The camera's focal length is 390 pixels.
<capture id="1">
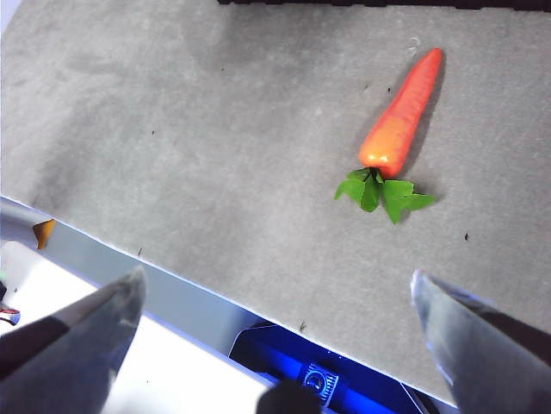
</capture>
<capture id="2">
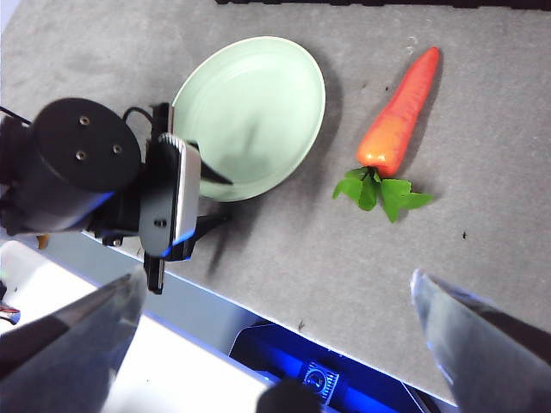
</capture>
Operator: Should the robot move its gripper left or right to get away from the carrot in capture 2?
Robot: left
